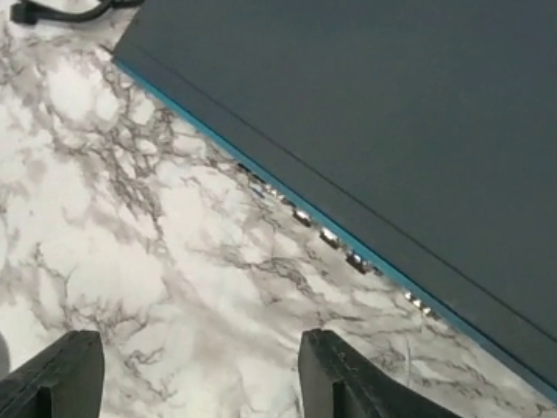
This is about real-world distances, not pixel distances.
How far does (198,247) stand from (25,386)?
1.054ft

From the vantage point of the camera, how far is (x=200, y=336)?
1.305 feet

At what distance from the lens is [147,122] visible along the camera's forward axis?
0.478 meters

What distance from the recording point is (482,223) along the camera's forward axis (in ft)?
0.941

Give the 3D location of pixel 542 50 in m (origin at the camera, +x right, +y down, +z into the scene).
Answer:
(0.119, -0.071, 0.296)

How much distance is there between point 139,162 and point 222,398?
19.5 centimetres

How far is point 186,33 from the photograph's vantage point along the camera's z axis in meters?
0.418

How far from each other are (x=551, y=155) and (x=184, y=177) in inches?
9.74

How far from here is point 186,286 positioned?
1.362 feet

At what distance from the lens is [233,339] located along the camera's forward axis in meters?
0.385

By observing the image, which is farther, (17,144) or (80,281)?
(17,144)

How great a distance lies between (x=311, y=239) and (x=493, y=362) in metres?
0.126

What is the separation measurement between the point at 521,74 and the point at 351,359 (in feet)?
0.739

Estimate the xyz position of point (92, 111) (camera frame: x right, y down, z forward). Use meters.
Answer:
(-0.158, -0.082, 0.516)

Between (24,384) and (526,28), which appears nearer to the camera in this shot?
(24,384)

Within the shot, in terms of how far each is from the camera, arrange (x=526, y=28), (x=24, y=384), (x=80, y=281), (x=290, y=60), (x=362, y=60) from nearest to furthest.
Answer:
(x=24, y=384) < (x=526, y=28) < (x=362, y=60) < (x=290, y=60) < (x=80, y=281)

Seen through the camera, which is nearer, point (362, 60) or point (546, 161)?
point (546, 161)

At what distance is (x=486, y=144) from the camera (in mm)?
297

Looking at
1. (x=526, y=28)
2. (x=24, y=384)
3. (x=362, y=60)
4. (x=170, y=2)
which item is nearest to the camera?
(x=24, y=384)

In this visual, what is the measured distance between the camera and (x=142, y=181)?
0.463 m

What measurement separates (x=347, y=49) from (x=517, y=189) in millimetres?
124

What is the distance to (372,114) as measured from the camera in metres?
0.331

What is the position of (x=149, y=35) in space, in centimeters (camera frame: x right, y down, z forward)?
(-9.2, -12.2, 43.8)
